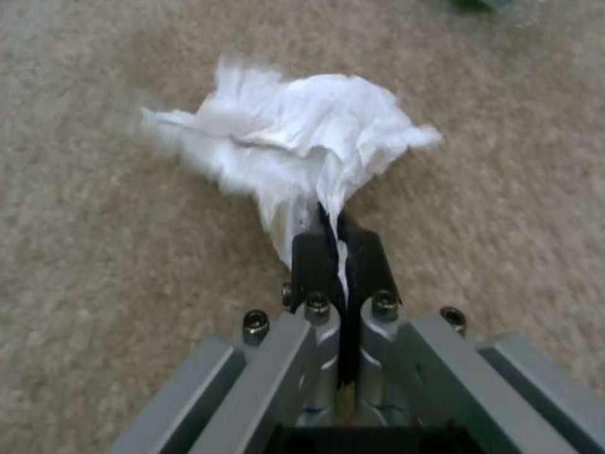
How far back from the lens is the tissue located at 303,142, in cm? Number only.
13.8
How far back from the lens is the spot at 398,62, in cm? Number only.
17.7
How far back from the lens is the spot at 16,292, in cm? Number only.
12.8
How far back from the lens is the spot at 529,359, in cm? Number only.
7.1
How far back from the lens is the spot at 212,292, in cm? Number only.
13.0
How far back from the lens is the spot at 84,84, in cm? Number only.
17.6
